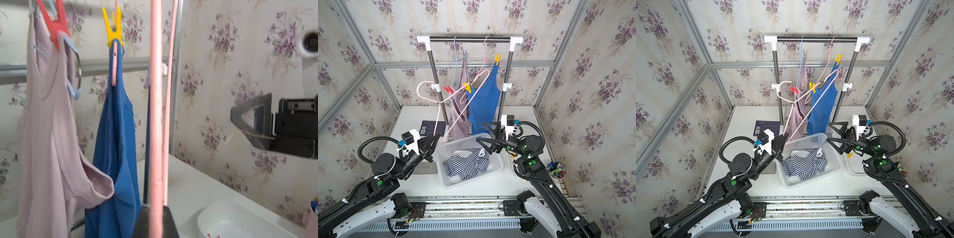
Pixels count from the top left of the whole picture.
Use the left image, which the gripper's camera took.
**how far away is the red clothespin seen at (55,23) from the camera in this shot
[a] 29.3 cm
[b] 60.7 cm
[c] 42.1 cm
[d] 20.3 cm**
[d] 20.3 cm

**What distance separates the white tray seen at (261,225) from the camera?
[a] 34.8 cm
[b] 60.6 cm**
[b] 60.6 cm

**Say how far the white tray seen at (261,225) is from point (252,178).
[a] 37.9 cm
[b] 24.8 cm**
[b] 24.8 cm

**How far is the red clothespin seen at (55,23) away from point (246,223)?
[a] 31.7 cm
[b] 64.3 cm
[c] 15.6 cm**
[b] 64.3 cm

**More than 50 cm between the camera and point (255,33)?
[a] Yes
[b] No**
[a] Yes

